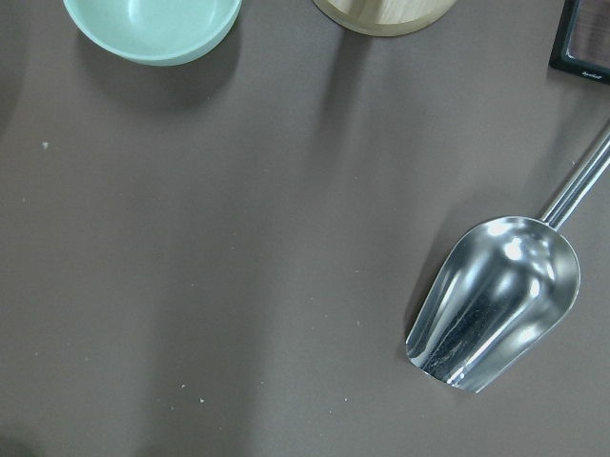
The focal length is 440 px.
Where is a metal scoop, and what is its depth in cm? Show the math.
Pixel: (496, 305)
Edges: (489, 219), (569, 309)
Size in pixels = sqrt((569 - 489)**2 + (309 - 219)**2) = 120 px
Real size ~ 9.2 cm
Distance = focal length * real size / size in pixels = 440 * 9.2 / 120 = 33.7 cm
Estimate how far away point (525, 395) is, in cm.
36.3
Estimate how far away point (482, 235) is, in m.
0.348
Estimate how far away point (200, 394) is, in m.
0.361
